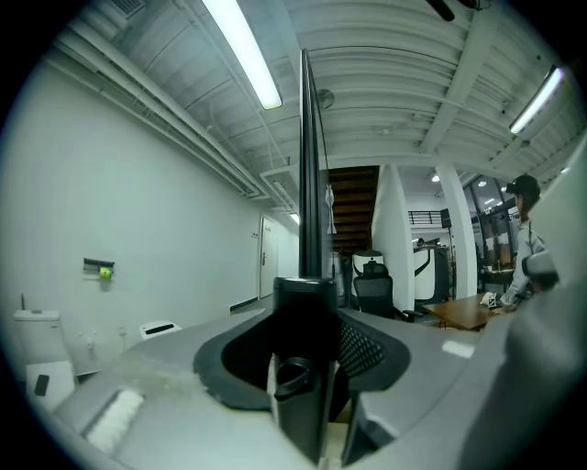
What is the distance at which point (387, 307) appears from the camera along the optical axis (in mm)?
1261

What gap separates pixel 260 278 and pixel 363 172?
9.788ft

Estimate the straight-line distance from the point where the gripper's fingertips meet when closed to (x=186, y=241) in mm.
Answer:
1984

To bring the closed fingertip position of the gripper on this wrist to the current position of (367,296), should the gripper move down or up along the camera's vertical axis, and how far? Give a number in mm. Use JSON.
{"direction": "down", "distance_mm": 607}

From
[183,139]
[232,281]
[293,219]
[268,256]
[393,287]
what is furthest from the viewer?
[293,219]

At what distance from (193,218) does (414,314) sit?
2.734m

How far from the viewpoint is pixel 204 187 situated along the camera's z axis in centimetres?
181.7

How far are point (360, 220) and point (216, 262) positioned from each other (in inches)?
112.88

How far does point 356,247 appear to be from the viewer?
3.211m

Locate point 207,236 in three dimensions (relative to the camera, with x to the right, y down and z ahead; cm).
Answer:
(-130.0, 0.3, 185.7)

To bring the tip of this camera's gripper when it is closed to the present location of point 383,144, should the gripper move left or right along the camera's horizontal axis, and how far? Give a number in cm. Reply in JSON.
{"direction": "right", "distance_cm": 130.8}

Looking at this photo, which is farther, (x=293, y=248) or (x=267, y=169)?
(x=293, y=248)

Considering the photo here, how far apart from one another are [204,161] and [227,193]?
0.765 meters

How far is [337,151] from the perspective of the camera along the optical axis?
5.947ft

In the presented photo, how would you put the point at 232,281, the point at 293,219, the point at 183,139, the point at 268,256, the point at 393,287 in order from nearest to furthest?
the point at 183,139, the point at 393,287, the point at 232,281, the point at 268,256, the point at 293,219

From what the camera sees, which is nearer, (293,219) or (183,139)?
(183,139)

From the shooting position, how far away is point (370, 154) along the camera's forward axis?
166.5 cm

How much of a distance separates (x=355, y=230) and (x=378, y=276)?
175.2 cm

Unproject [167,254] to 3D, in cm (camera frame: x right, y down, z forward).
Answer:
(-146.1, 21.2, 124.4)

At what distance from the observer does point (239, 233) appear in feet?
8.417

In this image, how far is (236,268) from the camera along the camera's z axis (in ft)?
7.811

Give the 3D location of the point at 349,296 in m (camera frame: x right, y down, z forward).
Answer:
(0.970, 1.069, 2.265)

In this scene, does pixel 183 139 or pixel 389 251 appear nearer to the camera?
pixel 183 139

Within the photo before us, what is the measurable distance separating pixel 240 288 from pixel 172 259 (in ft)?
4.582

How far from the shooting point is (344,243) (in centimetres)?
325.0

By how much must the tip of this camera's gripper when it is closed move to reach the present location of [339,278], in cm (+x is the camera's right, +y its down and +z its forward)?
(80.9, 72.9, 231.5)

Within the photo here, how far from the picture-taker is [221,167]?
189.7 cm
